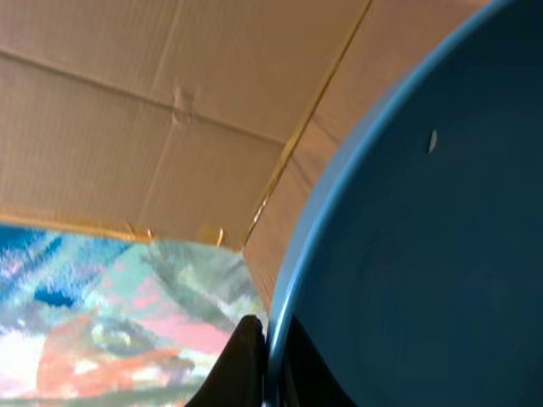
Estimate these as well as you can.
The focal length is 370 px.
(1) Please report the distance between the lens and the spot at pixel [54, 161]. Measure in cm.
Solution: about 45.6 cm
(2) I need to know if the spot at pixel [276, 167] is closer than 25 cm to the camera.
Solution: no
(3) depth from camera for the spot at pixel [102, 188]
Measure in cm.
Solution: about 49.9 cm
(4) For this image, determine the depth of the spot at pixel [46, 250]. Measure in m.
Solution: about 0.530 m
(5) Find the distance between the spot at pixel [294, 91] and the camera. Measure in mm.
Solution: about 504 mm
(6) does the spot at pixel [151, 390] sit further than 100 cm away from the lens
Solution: no
